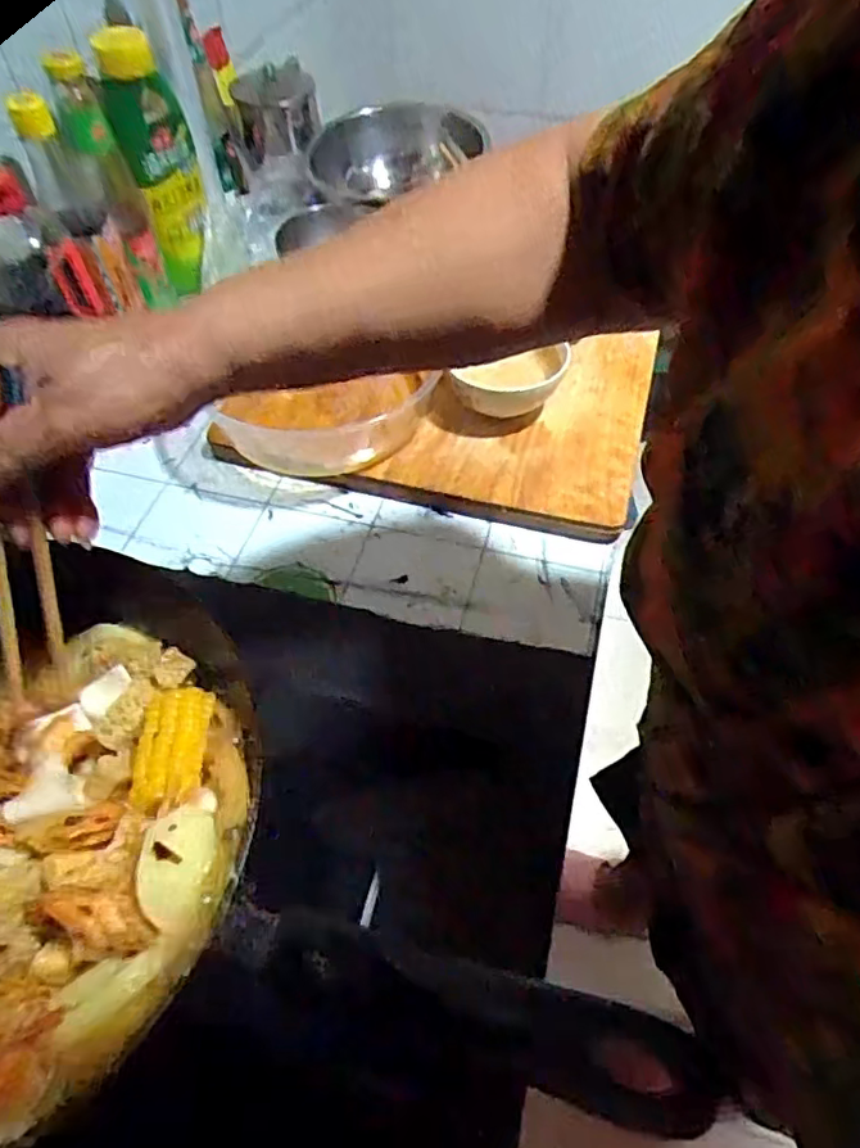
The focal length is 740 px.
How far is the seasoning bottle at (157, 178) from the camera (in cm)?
76.8
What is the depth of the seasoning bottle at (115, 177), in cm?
72.4
